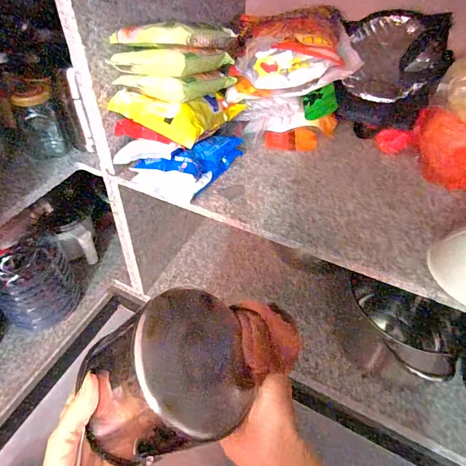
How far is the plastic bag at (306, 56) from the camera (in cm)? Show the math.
Opposite edges: (234, 62), (363, 62)
Physical span ≈ 23.8 cm
Span in pixels = 363 − 234 = 129 px
Focal length ≈ 360 px
Depth = focal length × physical span ÷ span in pixels = 360 × 23.8 ÷ 129 = 66.4 cm
